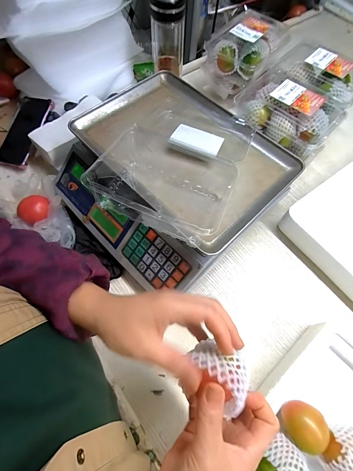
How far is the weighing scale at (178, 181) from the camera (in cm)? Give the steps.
Edge pixels: (99, 242), (231, 113)
True size ≈ 31.6 cm
Size in the image = √((231 - 99)² + (242 - 113)²) = 185 px
Focal length ≈ 250 px
Depth = focal length × true size / size in the image = 250 × 31.6 / 185 = 42.7 cm
